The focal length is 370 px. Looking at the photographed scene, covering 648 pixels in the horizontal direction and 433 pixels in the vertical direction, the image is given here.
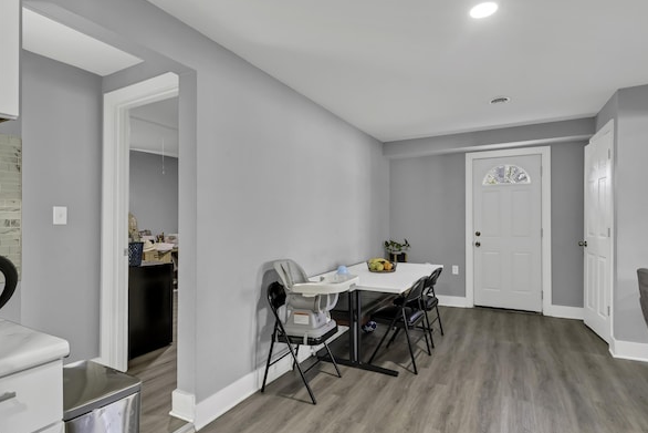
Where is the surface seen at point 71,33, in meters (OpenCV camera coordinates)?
(-1.54, -1.11, 2.23)

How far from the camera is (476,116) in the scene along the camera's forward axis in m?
4.05

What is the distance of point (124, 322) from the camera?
2.85 m

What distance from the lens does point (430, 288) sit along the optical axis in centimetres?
392

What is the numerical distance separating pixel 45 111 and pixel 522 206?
5.04 m

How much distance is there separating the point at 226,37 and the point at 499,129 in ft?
11.8

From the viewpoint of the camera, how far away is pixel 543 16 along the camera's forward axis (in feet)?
6.77

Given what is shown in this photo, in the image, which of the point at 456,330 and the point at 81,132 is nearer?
the point at 81,132

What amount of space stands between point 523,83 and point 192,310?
3.10 m

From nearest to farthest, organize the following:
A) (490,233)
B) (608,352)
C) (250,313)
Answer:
(250,313), (608,352), (490,233)

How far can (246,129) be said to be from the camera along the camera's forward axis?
2.59m

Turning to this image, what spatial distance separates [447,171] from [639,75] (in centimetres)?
243

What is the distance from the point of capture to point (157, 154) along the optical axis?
23.5 ft

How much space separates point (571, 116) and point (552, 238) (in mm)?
1467

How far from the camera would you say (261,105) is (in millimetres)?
2764

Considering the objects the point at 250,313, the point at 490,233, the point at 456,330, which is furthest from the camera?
the point at 490,233

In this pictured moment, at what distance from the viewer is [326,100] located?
3.48m

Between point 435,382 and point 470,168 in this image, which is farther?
point 470,168

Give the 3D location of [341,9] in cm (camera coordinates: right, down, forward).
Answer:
(9, -112, 199)

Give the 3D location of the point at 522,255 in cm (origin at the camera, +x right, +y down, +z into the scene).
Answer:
(256, 50, 474)

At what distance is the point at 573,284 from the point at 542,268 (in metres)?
0.36

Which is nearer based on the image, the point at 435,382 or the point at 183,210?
the point at 183,210

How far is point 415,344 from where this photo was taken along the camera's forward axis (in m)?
3.53
